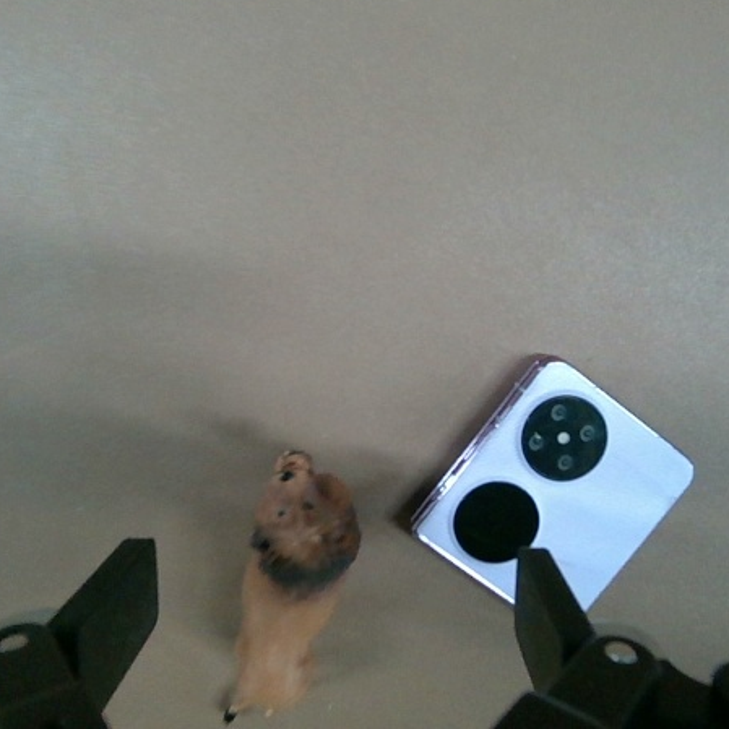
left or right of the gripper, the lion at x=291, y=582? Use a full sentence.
To reach the lion at x=291, y=582, the hand has to go left.
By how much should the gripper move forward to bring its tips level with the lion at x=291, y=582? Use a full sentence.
To be level with the lion at x=291, y=582, the gripper must still advance 1.4 cm.
